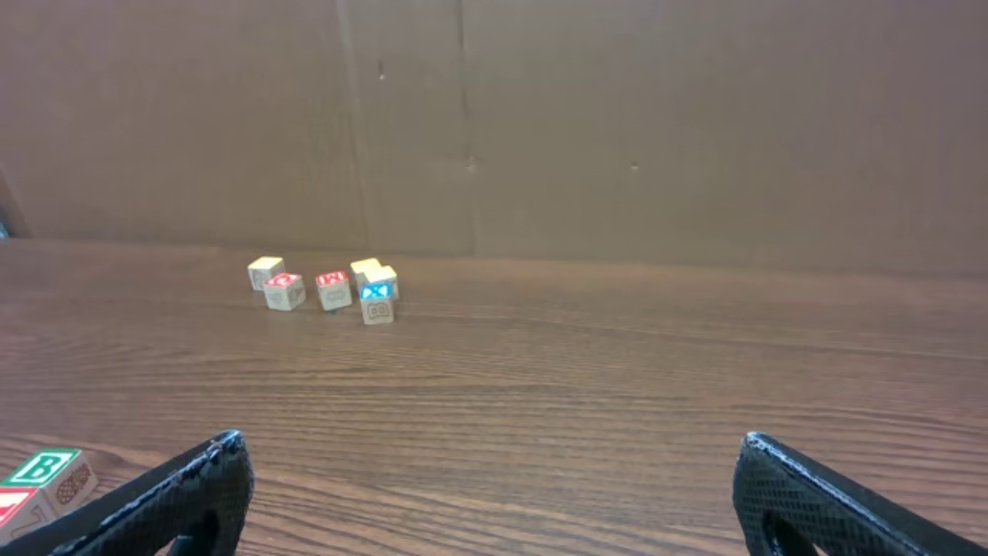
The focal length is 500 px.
Q1. Align with the green-faced wooden cube at (x=56, y=471): left or right?
[A] right
[B] left
A1. B

Q2. I need the approach-axis distance from the fingertips to the green-faced wooden cube at (x=56, y=471).
[A] 6.1in
[B] 13.1in
A2. A

Q3. In the wrist-mounted camera's picture, how far above or below the tool's aim does the green-faced wooden cube at (x=56, y=471) appear?
[A] 6.6in down
[B] 6.6in up
A3. A

